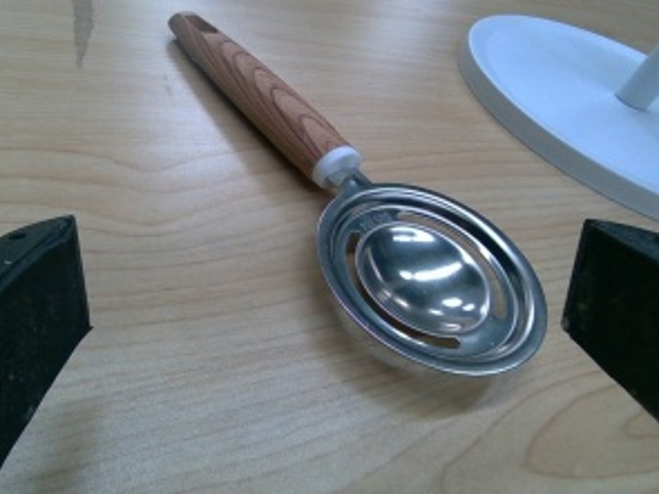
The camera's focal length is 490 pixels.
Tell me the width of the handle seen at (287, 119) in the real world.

1.8 cm

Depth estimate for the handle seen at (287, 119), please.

17.8 cm

